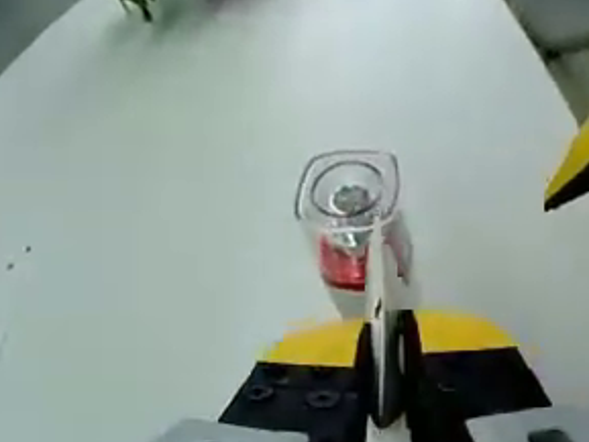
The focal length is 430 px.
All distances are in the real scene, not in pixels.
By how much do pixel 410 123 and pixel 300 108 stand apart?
130 mm

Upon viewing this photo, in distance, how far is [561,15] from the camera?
3.454 feet

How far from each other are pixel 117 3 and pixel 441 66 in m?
0.957

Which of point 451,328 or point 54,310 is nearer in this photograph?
point 451,328

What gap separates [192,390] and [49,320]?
0.583 ft

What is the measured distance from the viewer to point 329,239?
0.569ft

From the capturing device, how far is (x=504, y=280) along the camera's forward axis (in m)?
0.285

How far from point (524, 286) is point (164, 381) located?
0.273 meters

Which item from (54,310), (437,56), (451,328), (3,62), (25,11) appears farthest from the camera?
(3,62)

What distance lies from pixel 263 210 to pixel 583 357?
0.287 m

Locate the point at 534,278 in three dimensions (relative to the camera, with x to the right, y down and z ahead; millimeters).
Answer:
(168, 49, 277)

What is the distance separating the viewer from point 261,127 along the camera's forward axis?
472 millimetres

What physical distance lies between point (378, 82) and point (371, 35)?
11.5cm

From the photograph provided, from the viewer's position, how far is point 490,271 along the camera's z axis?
292 mm

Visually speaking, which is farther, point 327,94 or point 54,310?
point 327,94

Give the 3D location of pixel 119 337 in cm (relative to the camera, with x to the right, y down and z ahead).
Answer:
(-15.0, 10.6, 34.3)

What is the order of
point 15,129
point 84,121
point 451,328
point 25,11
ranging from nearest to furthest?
point 451,328, point 84,121, point 15,129, point 25,11

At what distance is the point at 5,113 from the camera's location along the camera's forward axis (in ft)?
2.405

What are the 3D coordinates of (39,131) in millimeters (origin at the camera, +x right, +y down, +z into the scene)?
(-433, -120, 627)

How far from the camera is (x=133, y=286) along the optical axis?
375 millimetres

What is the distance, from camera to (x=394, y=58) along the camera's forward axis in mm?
494

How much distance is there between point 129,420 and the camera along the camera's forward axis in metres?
0.292

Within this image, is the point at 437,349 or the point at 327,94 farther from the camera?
the point at 327,94
